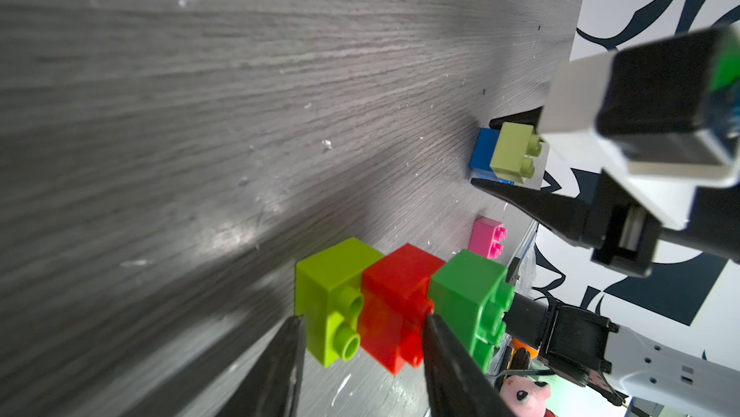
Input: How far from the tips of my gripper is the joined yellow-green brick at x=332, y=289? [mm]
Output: 21 mm
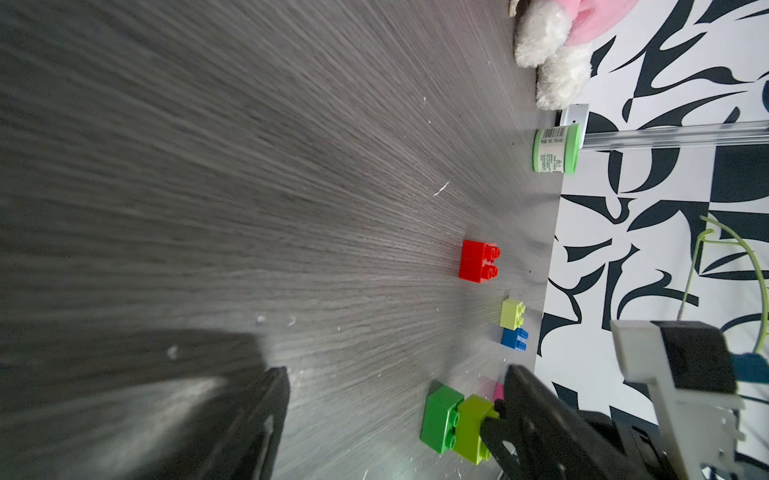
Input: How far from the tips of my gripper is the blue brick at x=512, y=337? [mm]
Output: 337 mm
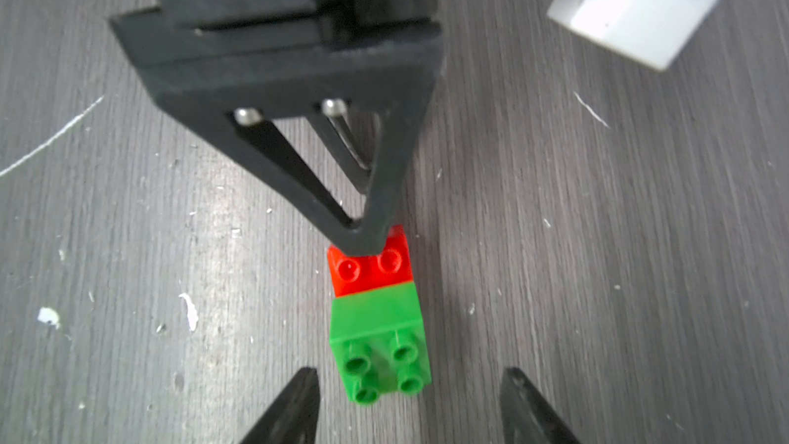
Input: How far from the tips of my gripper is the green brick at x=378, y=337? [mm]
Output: 21 mm
